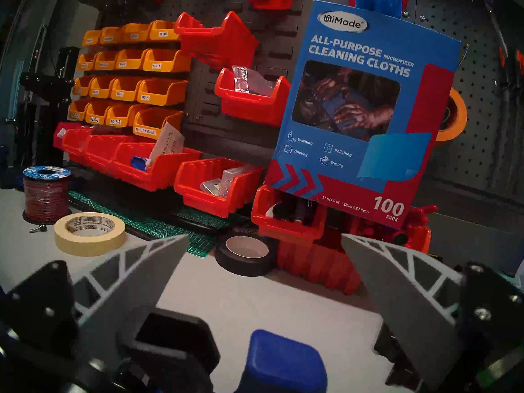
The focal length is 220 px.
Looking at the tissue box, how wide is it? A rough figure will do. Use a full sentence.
Width-wise, the tissue box comes in at 18 centimetres.
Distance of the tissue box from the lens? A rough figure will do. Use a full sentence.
The tissue box is at a depth of 24 centimetres.
